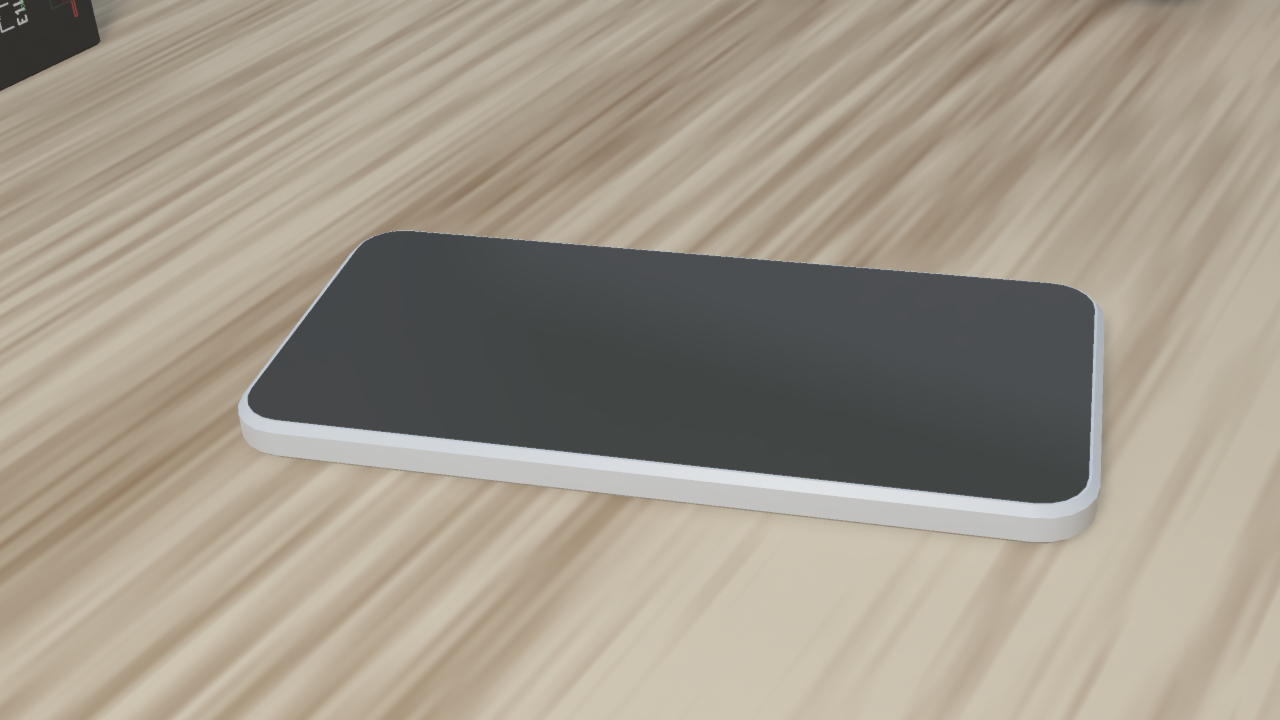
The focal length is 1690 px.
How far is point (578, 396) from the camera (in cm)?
31.0
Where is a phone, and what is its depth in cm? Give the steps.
Position in the image: (701, 382)
Opposite edges: (293, 329), (1101, 419)
Span in pixels = sqrt((1101 - 293)^2 + (419 - 329)^2) = 813 px
Actual span: about 15.5 cm
Depth = focal length * actual span / span in pixels = 1690 * 15.5 / 813 = 32.2 cm
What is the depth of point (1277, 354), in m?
0.326
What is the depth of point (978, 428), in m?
0.296
